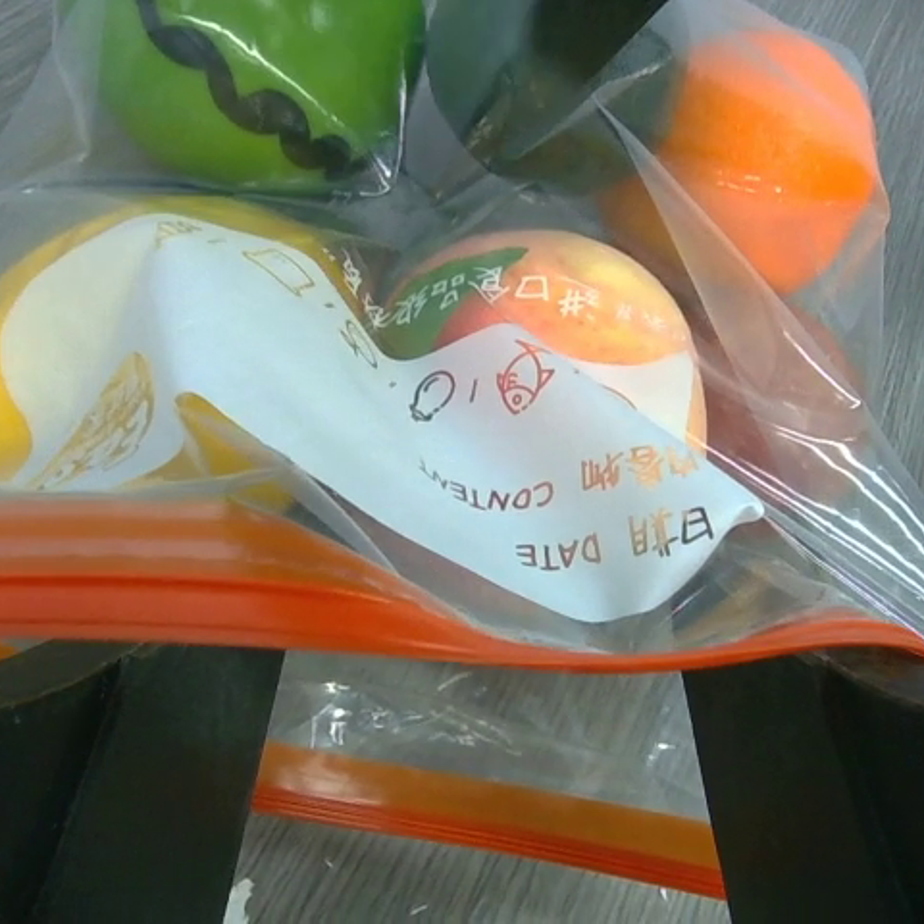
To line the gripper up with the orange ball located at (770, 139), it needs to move 6.3cm right.
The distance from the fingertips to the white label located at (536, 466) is 4.6cm.
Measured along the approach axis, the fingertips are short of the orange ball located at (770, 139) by 7.8cm.
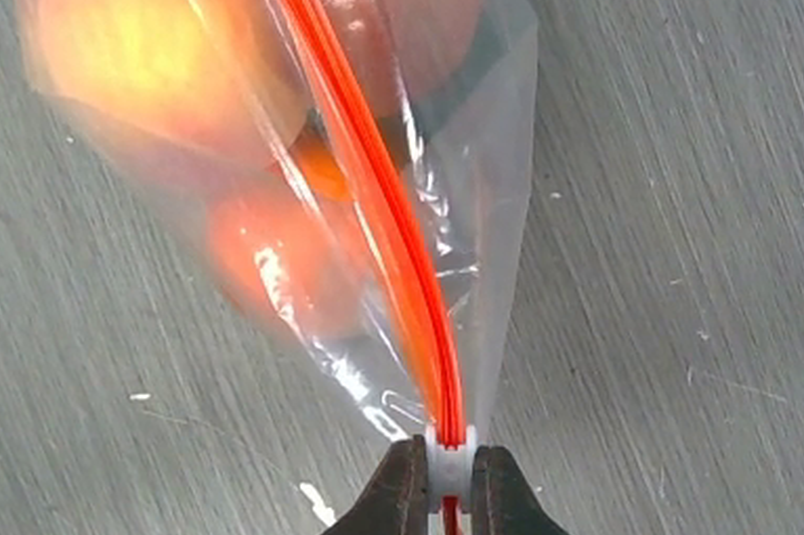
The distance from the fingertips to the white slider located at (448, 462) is 0.9cm.
